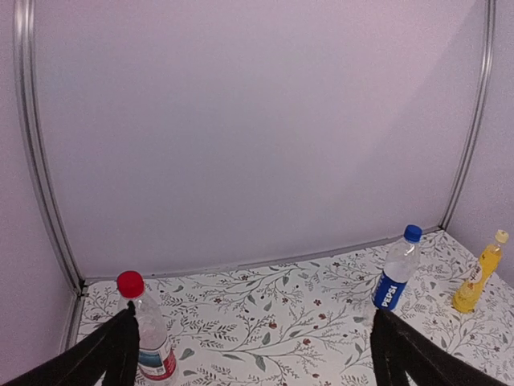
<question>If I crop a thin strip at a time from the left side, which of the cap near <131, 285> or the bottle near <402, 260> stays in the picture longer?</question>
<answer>the bottle</answer>
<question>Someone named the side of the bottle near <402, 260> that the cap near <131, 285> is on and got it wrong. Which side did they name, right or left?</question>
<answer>right</answer>
